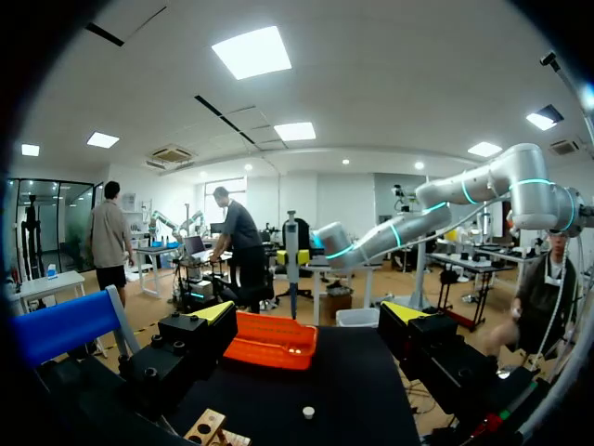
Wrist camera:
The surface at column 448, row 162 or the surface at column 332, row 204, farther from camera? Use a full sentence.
Out of the surface at column 448, row 162 and the surface at column 332, row 204, the one further from the camera is the surface at column 332, row 204.
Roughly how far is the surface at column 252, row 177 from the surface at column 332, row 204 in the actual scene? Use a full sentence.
The straight-line distance between the surface at column 252, row 177 and the surface at column 332, row 204 is 2.46 m.
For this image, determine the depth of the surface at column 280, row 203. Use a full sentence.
In camera coordinates, the surface at column 280, row 203 has a depth of 5.38 m.
